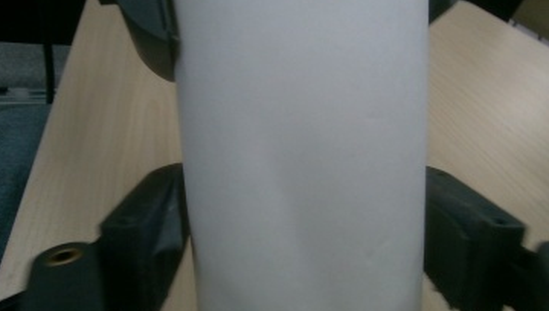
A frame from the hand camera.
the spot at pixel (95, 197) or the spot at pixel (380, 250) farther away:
The spot at pixel (95, 197)
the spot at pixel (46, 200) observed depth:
6.5 inches
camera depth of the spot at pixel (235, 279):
2.5 inches
